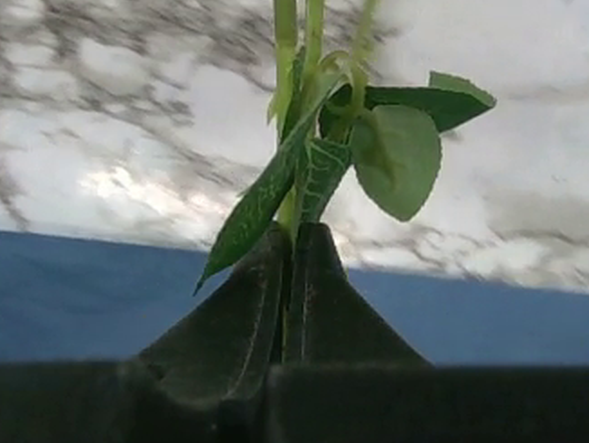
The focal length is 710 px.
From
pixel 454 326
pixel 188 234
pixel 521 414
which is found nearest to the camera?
pixel 521 414

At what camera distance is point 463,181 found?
0.31 metres

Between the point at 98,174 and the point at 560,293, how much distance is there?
8.32 inches

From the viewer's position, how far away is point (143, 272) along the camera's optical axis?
32.2cm

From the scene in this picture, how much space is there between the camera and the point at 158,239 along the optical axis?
324mm

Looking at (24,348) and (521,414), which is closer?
(521,414)

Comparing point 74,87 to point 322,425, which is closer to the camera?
point 322,425

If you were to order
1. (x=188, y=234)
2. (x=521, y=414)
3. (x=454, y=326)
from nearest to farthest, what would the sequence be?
(x=521, y=414) < (x=454, y=326) < (x=188, y=234)

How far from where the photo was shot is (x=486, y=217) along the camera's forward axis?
11.95 inches

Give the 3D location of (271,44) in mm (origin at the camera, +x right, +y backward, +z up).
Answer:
(-11, -325, 82)

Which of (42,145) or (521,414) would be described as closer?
(521,414)

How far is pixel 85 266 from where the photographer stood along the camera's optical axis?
32.6 centimetres

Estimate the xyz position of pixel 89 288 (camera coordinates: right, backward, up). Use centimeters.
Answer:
(-9.1, -32.5, -2.9)

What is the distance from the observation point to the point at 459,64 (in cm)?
31.2

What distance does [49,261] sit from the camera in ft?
1.08

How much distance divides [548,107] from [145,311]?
19.9 cm

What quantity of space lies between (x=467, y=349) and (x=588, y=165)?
9.4cm

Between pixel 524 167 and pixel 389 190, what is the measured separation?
0.524 ft

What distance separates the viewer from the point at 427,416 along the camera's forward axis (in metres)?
0.03

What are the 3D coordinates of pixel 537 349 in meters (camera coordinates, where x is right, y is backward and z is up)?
(0.100, -0.295, -0.053)

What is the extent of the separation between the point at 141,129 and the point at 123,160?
0.02 m

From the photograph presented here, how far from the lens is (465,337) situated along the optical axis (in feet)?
0.98

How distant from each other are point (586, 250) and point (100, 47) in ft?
0.79
